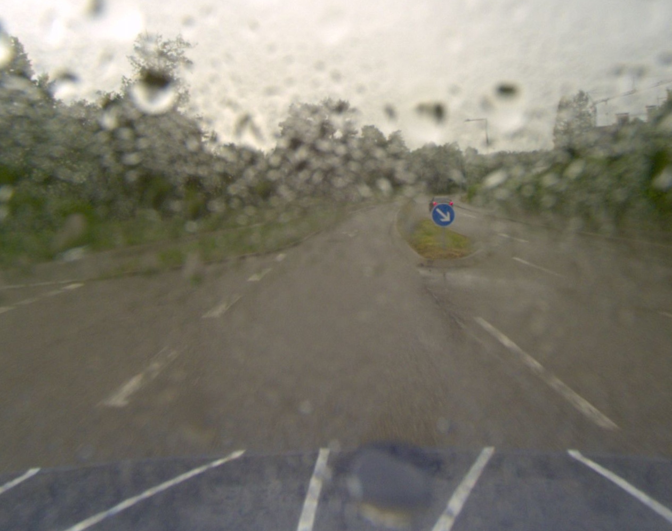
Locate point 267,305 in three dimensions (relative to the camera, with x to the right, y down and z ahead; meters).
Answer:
(-1.12, 0.61, 7.95)

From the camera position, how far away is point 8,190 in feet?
64.5

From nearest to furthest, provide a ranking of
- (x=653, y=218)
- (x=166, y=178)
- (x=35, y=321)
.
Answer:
1. (x=35, y=321)
2. (x=653, y=218)
3. (x=166, y=178)

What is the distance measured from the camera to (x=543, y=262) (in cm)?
1235

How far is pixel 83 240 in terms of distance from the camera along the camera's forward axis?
1562 cm

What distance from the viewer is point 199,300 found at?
333 inches

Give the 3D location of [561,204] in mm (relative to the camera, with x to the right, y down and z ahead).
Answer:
(12327, -3372, 26601)

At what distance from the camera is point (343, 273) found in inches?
438

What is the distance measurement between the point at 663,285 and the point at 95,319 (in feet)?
31.6

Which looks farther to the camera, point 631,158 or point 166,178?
point 166,178

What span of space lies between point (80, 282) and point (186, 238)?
10.4 meters

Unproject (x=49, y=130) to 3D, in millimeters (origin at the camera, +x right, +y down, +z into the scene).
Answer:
(-14051, -6599, 22835)

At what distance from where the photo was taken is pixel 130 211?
133 feet

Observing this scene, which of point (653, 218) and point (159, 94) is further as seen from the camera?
point (159, 94)

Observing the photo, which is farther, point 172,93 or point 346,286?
point 172,93

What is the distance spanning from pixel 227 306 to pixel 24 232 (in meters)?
11.1

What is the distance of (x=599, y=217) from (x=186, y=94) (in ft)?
64.7

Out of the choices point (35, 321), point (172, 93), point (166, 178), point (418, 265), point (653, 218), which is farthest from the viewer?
point (166, 178)

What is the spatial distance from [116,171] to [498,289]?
26.7m

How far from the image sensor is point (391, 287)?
9.24 metres

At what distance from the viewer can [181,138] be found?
22.4 m

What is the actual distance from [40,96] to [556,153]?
1167 inches

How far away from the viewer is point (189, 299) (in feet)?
28.2
